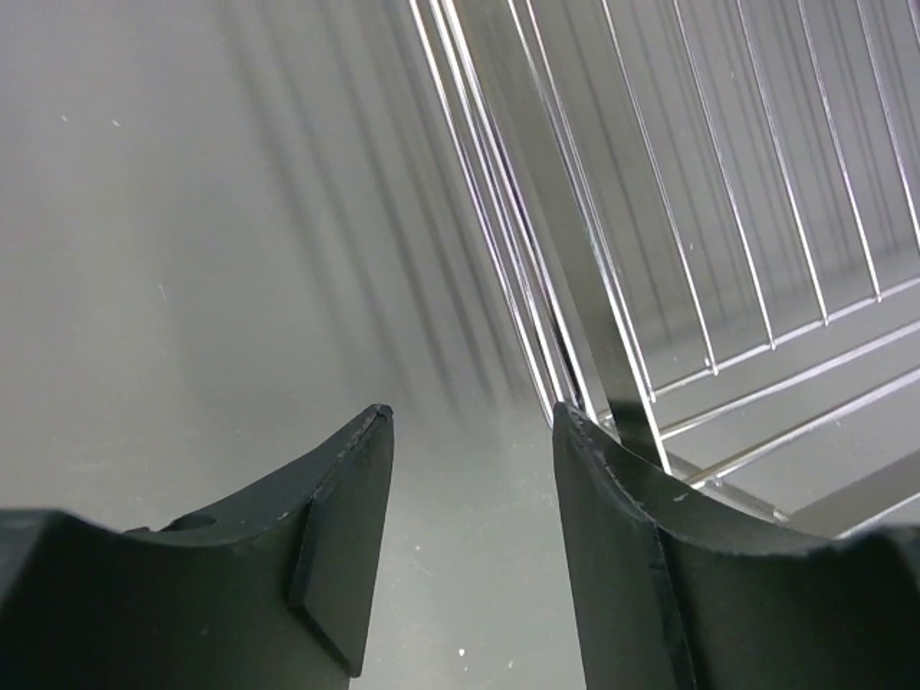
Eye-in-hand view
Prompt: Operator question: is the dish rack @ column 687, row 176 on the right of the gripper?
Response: Yes

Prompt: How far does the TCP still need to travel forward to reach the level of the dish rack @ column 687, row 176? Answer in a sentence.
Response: Along the gripper's pointing direction, the dish rack @ column 687, row 176 lies ahead of the fingertips by 12.7 cm.

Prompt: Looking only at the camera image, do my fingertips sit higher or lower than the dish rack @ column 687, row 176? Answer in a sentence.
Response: In the camera image, the fingertips appear lower than the dish rack @ column 687, row 176.

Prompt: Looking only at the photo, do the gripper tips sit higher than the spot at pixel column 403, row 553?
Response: Yes.

